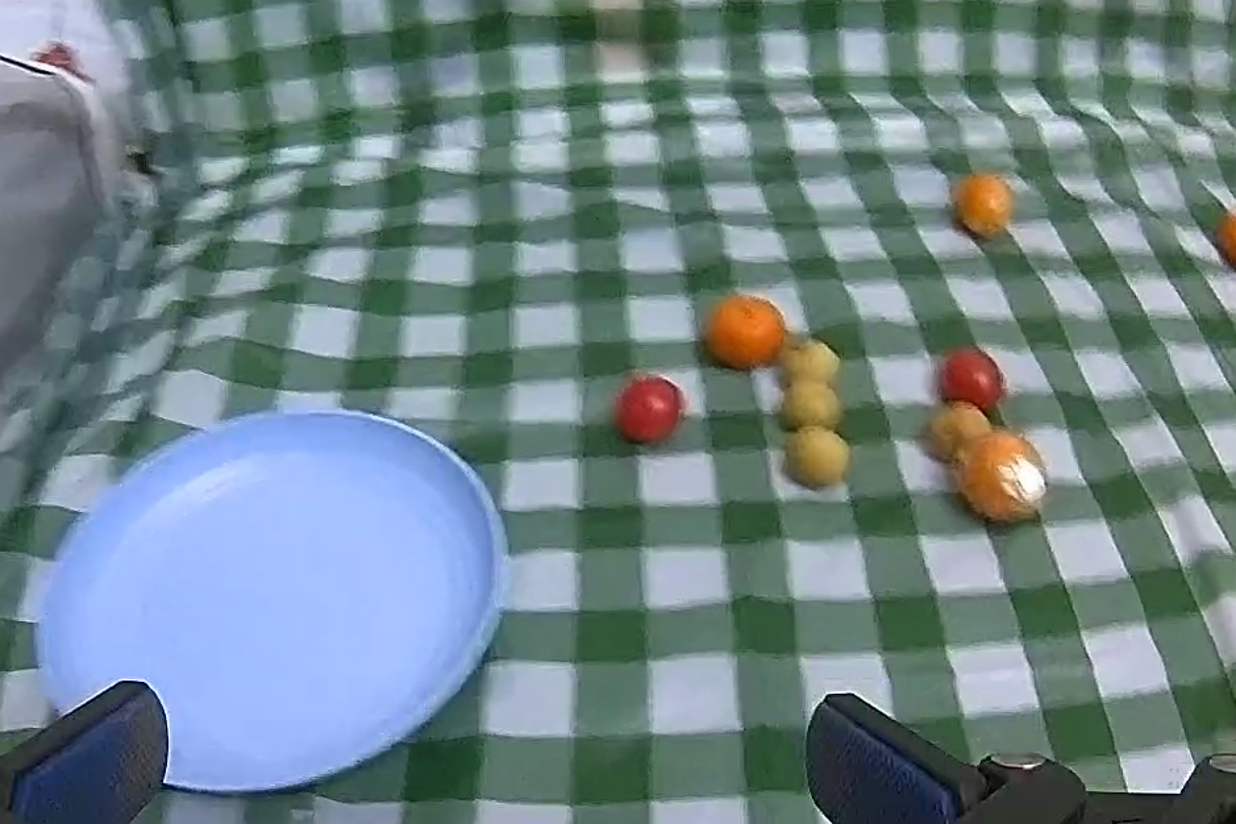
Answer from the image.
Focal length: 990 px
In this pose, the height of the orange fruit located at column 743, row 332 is 2.0 cm.
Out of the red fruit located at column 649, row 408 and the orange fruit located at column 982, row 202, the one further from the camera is the orange fruit.
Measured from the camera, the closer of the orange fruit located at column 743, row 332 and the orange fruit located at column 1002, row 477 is the orange fruit located at column 1002, row 477.
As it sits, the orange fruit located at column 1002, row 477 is 2.6 cm tall.
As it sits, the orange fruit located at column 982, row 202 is 2.6 cm tall.
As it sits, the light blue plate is 2.1 cm tall.
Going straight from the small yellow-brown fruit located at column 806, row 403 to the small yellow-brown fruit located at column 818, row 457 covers 3.5 cm.
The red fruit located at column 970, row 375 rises 1.7 cm from the work surface.
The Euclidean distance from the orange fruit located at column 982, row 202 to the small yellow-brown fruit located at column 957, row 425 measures 19.1 cm.
